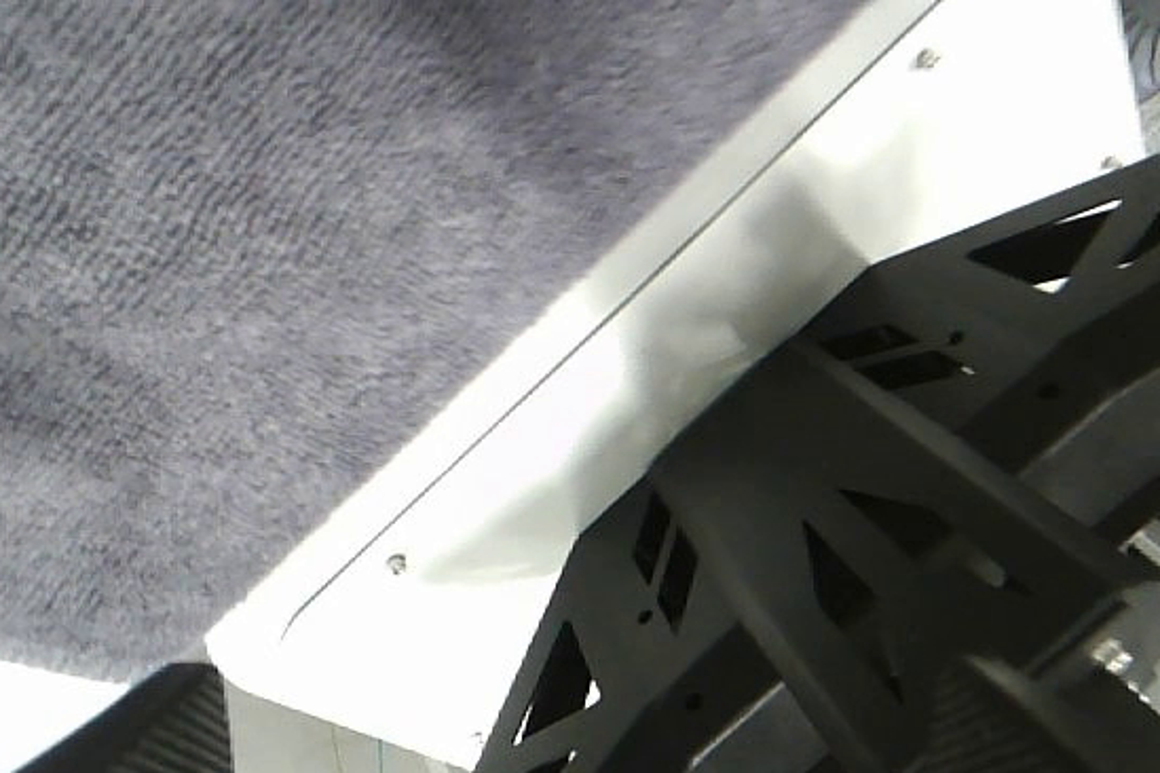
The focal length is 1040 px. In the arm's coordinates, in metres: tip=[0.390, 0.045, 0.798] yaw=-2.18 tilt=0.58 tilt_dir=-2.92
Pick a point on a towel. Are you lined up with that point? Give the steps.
Towel: at (229, 275)
Where the gripper would land: (395, 405)
Gap right in the picture ≈ -0.021 m
Gap up in the picture ≈ 0.030 m
Picture right, in the arm's axes = (cos(yaw), sin(yaw)) = (cos(-2.18), sin(-2.18)) = (-0.572, -0.820)
Picture up, in the arm's axes = (-sin(yaw), cos(yaw)) = (0.820, -0.572)
Move = gap right × picture right + gap up × picture up = -0.021 × (-0.572, -0.820) + 0.030 × (0.820, -0.572) = (0.037, 0.000) m
Goal = tip + move = (0.390, 0.045) + (0.037, 0.000) = (0.427, 0.045) m
Length of the move = √(0.037² + 0.000²) = 0.037 m
Lined up (within 0.02 m)? 0.037 ≥ 0.02, so no
